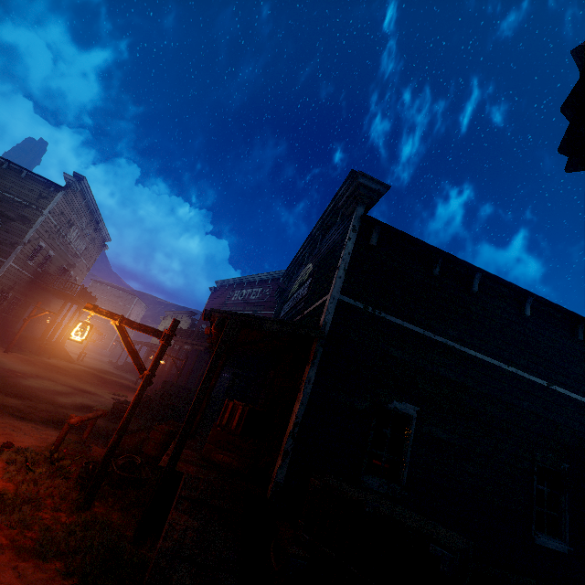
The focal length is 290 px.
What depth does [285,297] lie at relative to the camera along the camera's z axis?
14.2 m

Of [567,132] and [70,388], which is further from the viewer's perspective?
[70,388]

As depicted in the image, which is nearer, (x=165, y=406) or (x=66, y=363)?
(x=165, y=406)

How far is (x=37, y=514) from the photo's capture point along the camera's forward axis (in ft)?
14.0

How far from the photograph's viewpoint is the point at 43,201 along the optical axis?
66.2 feet

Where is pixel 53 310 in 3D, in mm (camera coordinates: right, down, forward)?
(-23290, 1737, 28500)

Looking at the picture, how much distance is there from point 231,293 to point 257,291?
4.63 metres

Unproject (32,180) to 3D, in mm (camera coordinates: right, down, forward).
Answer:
(-17934, -7722, 20172)

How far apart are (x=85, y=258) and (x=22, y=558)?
32796mm

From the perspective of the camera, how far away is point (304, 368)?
20.4 feet

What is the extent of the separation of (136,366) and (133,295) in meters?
52.9

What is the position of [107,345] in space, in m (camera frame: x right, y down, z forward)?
(-31.07, 8.97, 49.09)

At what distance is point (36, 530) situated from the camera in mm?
3926

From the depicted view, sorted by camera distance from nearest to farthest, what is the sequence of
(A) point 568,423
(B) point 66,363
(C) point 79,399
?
(A) point 568,423 < (C) point 79,399 < (B) point 66,363

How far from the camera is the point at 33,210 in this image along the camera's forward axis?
65.1ft

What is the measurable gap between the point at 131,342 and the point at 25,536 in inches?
115

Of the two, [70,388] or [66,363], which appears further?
[66,363]

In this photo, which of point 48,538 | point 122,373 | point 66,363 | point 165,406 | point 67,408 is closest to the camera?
point 48,538

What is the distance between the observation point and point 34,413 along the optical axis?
859 cm

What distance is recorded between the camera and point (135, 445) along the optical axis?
8047 millimetres

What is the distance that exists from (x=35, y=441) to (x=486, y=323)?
36.3ft

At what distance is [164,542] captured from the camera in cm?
371

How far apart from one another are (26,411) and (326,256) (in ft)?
32.4
